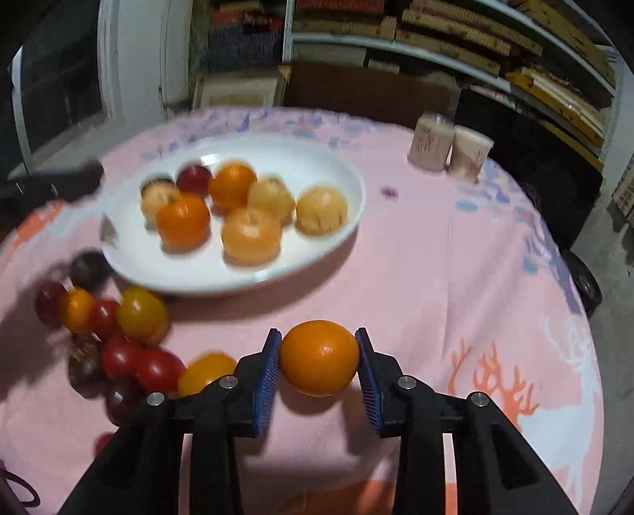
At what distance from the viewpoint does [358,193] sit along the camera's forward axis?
20.6 cm

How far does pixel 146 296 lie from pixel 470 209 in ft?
1.161

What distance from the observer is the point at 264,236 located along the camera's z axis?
0.541ft

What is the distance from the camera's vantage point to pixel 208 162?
282 millimetres

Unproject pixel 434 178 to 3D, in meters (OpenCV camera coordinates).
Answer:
(0.182, -0.124, 0.343)

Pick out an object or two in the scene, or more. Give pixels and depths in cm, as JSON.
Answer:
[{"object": "orange", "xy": [319, 357], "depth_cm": 9.3}]

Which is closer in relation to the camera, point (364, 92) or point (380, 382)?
point (380, 382)

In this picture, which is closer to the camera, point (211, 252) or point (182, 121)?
point (211, 252)

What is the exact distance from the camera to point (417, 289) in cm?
18.1

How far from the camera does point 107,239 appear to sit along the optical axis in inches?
5.71

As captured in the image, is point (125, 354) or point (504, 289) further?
point (504, 289)

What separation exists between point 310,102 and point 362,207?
1237mm

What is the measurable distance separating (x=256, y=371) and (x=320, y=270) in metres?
0.115

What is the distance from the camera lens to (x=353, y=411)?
0.370ft

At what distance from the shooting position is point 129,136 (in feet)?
3.235

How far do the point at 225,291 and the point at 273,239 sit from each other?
0.051m

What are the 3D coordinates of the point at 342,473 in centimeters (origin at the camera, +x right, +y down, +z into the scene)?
(1.2, 10.3, 8.6)

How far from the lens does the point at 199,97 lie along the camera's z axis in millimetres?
1211
